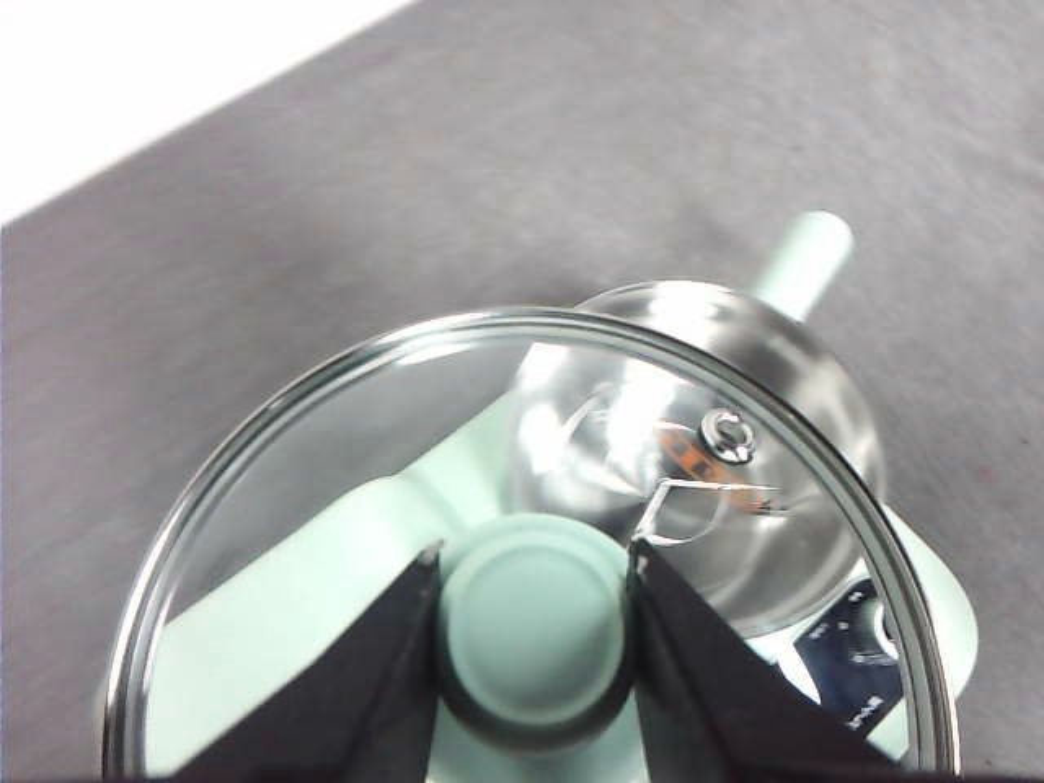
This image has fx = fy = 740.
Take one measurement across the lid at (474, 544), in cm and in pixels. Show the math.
Physical size ≈ 14.8 cm
Opposite edges: (153, 547), (896, 541)
Size in pixels = √((896 - 153)² + (547 - 541)²) = 743 px
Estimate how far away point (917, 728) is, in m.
0.14
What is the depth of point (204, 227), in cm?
49.6
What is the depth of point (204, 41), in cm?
48.3
